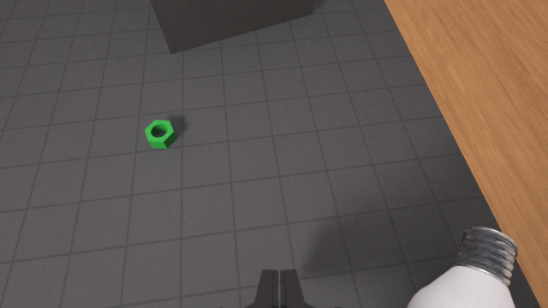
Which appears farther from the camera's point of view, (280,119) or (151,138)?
(280,119)

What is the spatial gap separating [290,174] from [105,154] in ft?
0.462

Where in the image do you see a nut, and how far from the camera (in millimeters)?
[157, 129], 231 millimeters

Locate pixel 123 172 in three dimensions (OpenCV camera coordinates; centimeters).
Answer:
(-11.0, 1.4, 21.8)

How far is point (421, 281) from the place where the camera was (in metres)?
0.182

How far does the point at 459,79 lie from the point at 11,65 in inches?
49.74

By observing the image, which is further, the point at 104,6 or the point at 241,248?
the point at 104,6

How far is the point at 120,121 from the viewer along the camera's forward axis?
0.787 ft

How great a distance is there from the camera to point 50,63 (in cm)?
27.1

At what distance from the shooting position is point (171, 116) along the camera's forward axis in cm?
24.2

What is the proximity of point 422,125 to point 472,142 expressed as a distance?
907mm

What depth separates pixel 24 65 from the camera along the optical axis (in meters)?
0.270

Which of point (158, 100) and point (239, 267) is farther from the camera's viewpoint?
point (158, 100)

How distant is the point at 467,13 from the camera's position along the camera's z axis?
129.2 cm

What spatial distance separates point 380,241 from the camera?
19.4cm

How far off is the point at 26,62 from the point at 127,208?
7.36 inches

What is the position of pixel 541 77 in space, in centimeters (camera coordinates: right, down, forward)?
(100.0, -28.6, 111.2)

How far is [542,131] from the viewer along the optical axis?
995mm
